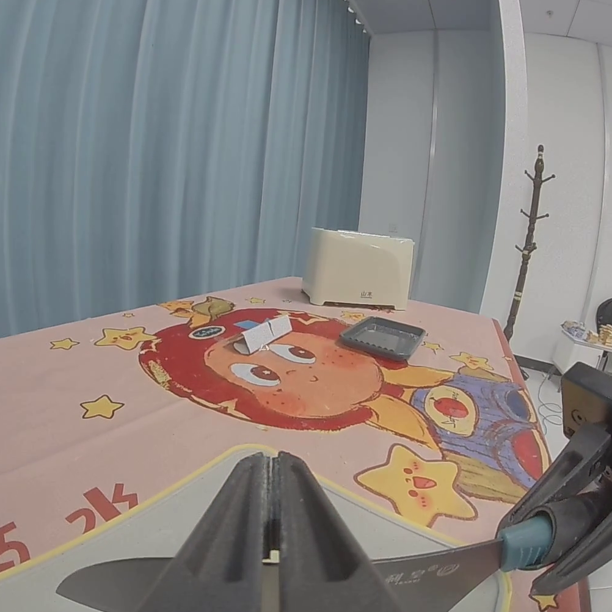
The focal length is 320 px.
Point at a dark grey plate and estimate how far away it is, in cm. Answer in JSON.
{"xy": [384, 335], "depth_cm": 47.4}
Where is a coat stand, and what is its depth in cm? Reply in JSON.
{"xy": [530, 242], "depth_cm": 196.6}
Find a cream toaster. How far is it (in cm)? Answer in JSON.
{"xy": [360, 270], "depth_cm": 64.9}
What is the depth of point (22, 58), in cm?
59.3
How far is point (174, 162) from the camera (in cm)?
109.9
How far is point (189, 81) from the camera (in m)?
1.06
